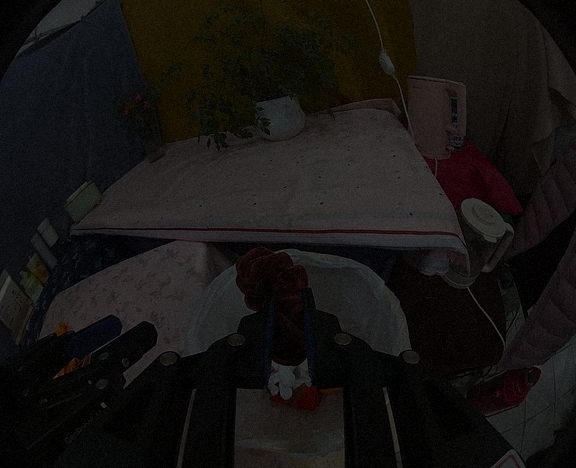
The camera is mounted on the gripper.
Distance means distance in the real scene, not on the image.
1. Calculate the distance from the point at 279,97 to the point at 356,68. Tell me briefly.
About 13.2 inches.
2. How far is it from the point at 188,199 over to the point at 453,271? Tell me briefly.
The distance is about 27.1 inches.
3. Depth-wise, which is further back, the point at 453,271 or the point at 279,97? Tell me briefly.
The point at 279,97 lies farther out.
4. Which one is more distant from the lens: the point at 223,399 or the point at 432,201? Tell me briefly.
The point at 432,201 is more distant.
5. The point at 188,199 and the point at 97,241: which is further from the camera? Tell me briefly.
The point at 97,241, it's more distant.
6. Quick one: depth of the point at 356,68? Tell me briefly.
About 23.2 inches from the camera.
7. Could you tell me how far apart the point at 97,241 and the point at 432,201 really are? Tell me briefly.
Straight line: 41.2 inches.
